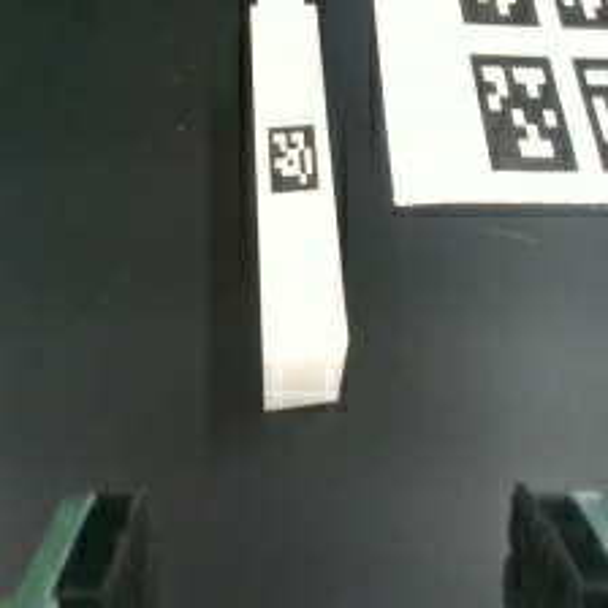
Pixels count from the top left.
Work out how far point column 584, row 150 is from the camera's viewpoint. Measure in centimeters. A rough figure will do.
23 centimeters

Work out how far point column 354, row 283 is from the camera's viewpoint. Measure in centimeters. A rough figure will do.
19 centimeters

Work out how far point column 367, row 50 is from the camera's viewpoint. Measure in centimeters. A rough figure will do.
24 centimeters

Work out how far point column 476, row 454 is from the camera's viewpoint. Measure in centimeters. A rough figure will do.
17 centimeters

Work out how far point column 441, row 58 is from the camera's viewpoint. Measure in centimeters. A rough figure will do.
24 centimeters

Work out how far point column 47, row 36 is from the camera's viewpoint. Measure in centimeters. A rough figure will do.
23 centimeters

